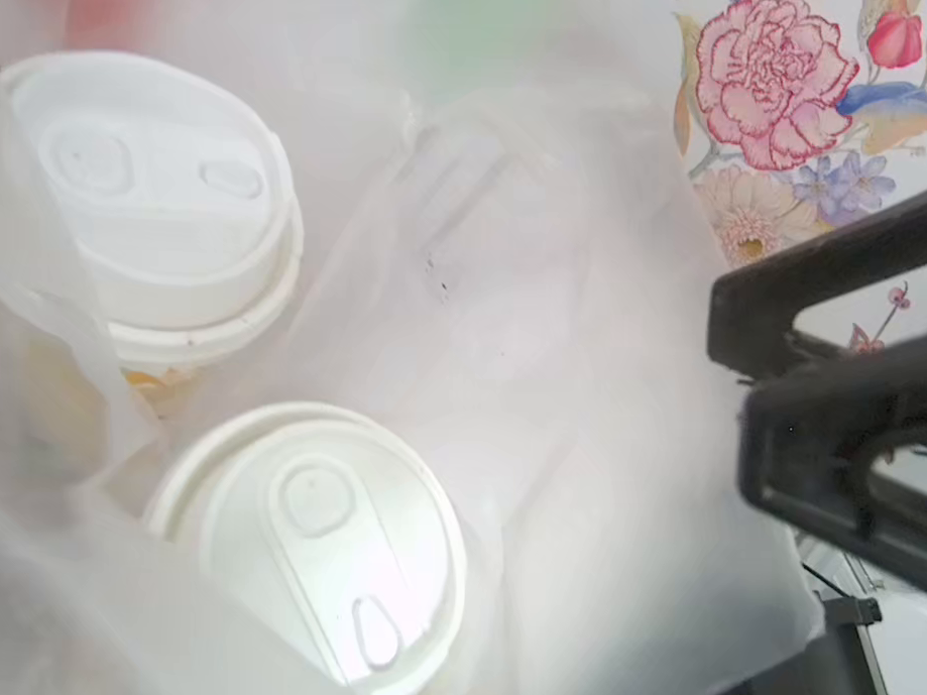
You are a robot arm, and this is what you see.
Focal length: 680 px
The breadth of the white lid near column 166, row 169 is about 2.1 in.
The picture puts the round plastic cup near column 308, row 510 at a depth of 6.0 in.
